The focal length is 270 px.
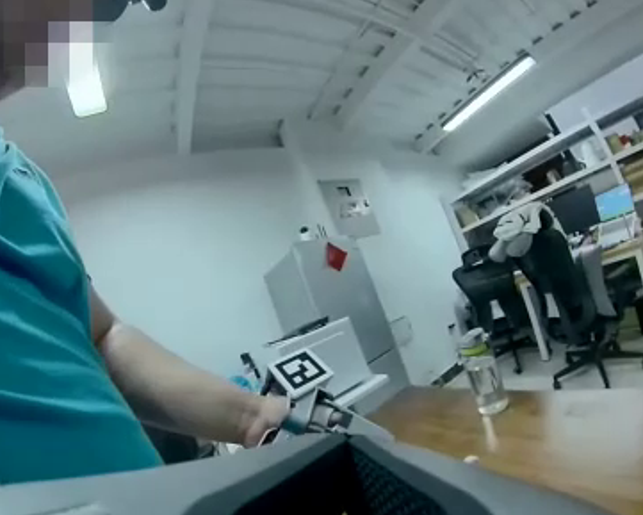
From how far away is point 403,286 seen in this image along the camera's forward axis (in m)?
3.417

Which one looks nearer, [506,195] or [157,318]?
[157,318]

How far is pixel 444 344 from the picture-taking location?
3351mm

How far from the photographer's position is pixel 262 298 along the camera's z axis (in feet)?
9.278

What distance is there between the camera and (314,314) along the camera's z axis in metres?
2.231

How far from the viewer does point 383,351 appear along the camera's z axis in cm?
240.9

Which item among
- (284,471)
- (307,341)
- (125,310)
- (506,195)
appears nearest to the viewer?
(284,471)

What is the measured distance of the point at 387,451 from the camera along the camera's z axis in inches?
3.01

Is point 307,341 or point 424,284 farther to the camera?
point 424,284

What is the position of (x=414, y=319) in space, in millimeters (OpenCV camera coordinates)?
(1205, 798, 3299)

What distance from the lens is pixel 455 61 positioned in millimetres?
3150

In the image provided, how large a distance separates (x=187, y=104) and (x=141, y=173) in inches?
36.96

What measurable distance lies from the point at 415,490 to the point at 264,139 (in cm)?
415.8

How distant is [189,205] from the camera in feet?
9.546

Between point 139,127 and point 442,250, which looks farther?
point 442,250

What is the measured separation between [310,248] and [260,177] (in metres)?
1.471

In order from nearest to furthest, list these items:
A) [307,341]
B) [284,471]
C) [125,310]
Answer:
1. [284,471]
2. [307,341]
3. [125,310]

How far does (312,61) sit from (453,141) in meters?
3.118

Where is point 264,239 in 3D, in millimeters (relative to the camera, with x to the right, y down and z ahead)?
(-646, -207, 3079)

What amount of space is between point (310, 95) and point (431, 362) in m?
3.842

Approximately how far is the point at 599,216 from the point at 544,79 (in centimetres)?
237.3

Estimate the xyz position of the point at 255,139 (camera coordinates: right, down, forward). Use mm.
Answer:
(-922, -1637, 3681)

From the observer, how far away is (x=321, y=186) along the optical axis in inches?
136.57
